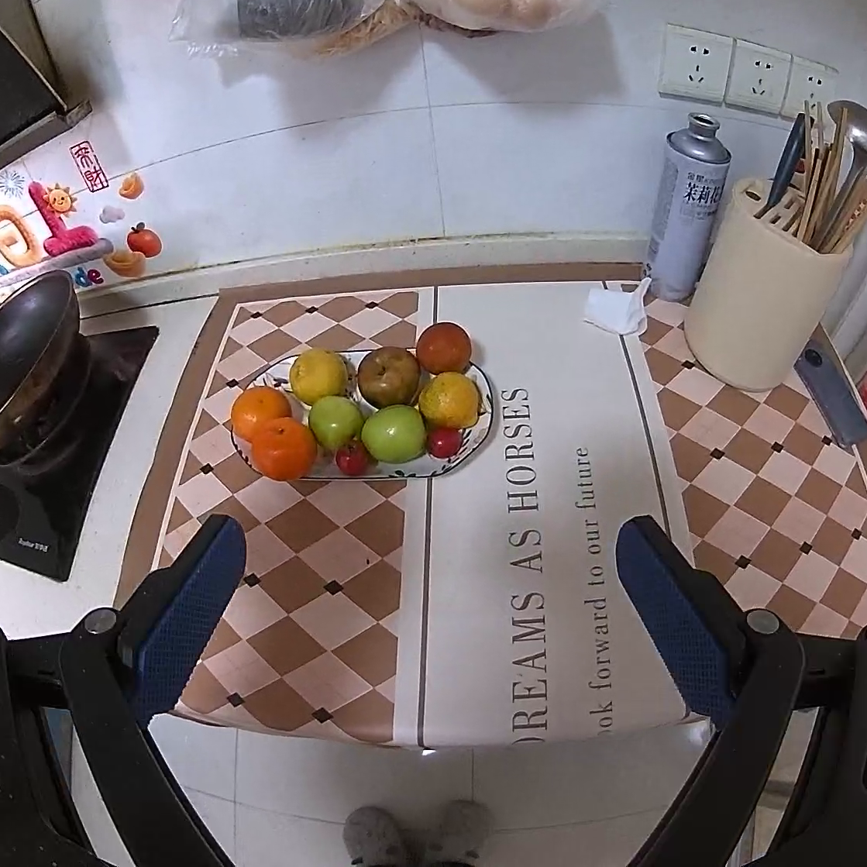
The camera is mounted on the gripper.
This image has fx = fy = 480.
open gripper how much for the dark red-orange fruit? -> About 56 millimetres across.
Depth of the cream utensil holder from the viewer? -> It's 381 millimetres away.
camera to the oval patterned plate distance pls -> Roughly 458 millimetres from the viewpoint.
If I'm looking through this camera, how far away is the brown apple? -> Estimated at 466 millimetres.
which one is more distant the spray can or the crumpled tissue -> The crumpled tissue, by depth.
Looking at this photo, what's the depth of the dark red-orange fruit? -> Estimated at 470 millimetres.
